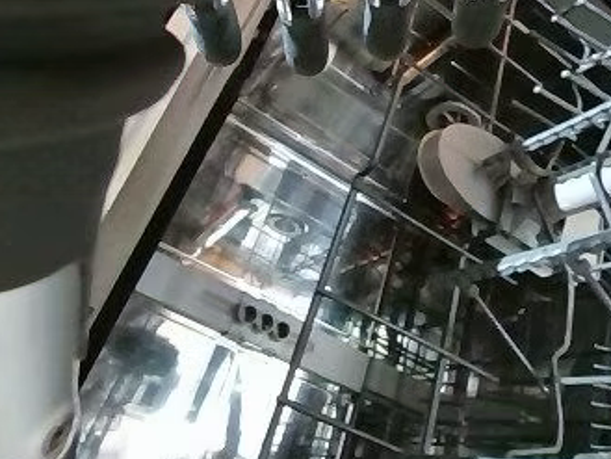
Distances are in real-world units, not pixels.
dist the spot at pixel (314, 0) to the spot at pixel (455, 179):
170 mm
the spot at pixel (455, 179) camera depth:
315 mm
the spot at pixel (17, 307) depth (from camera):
63 mm
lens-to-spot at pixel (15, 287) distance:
62 mm
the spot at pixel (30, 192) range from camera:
56 mm
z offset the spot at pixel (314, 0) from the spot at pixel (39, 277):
108 mm
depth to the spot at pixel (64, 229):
61 mm
